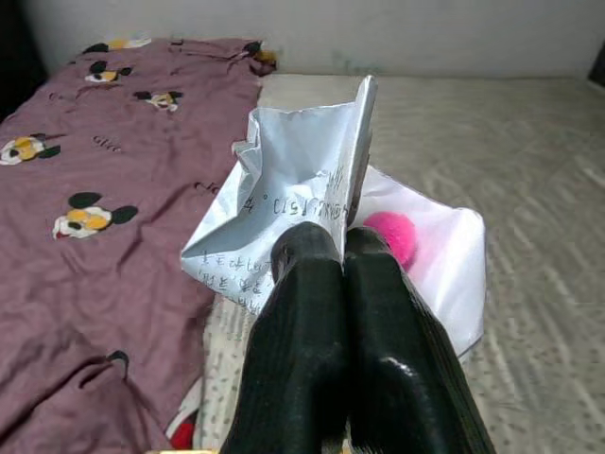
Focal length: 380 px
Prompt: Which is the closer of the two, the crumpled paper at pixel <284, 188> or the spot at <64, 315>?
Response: The crumpled paper at pixel <284, 188>

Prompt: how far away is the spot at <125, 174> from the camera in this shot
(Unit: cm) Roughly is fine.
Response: 78 cm

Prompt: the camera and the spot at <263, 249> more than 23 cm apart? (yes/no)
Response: No

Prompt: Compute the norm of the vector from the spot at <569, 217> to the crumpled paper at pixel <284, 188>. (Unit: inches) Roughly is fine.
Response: 31 in

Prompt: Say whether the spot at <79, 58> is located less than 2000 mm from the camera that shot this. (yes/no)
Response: Yes

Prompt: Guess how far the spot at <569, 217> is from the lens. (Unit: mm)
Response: 727 mm

